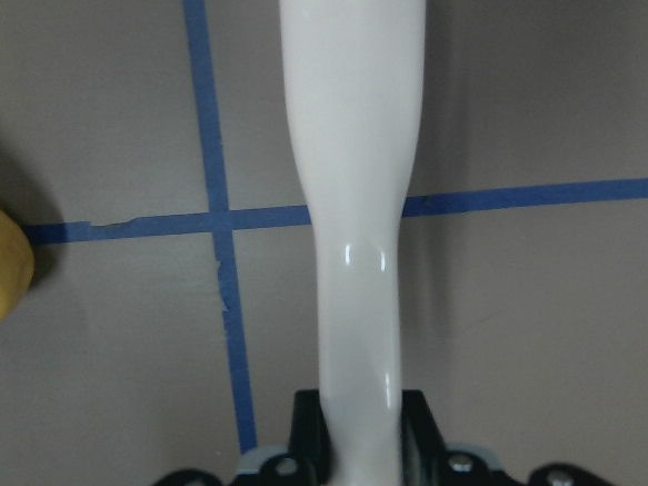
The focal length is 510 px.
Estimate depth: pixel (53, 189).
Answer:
24.5 cm
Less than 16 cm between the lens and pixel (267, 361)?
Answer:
nope
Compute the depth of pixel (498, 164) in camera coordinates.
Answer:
24.5 cm
